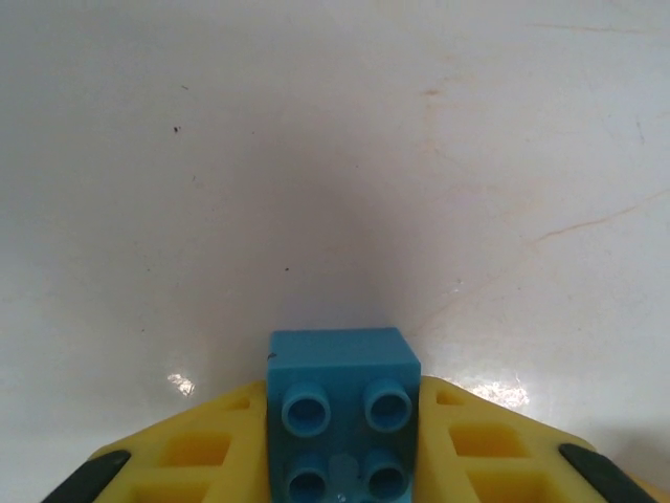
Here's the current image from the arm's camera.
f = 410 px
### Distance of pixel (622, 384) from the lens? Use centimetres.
Around 11.2 cm.

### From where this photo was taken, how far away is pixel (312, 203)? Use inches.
Approximately 3.7 in.

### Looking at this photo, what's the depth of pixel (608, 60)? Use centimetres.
Close to 9.5 cm.

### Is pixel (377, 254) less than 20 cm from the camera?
Yes

